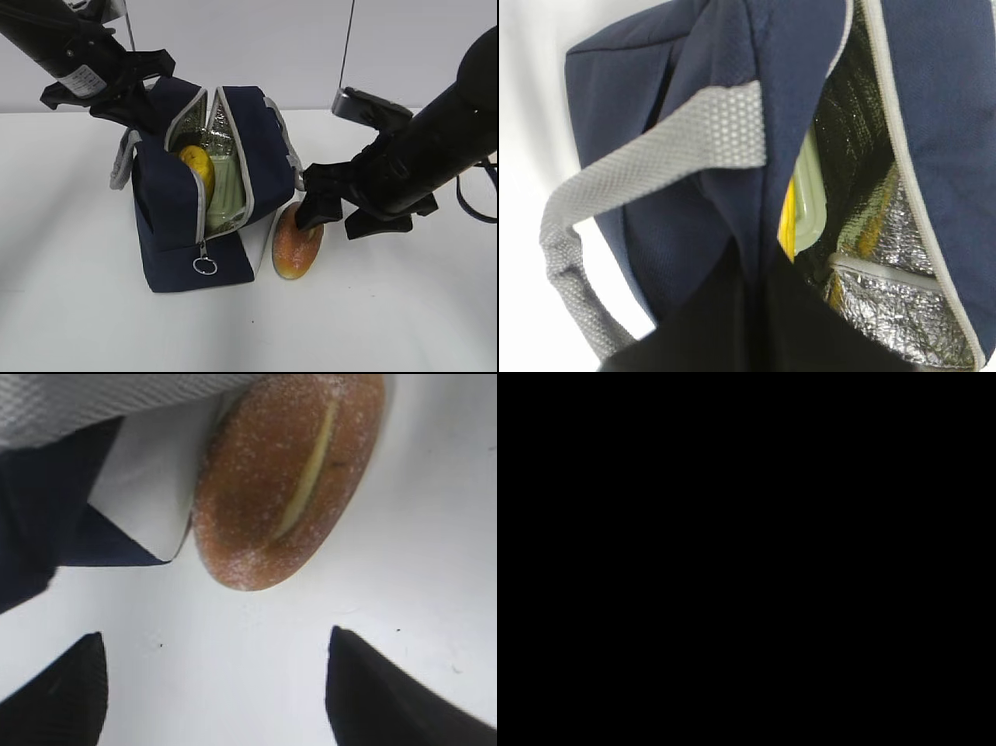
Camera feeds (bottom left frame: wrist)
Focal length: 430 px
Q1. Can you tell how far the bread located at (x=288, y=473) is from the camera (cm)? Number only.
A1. 17.2

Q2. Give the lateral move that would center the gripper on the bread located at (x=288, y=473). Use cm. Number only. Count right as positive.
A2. 3.0

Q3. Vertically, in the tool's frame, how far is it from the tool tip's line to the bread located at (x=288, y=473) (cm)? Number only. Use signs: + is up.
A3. 3.7

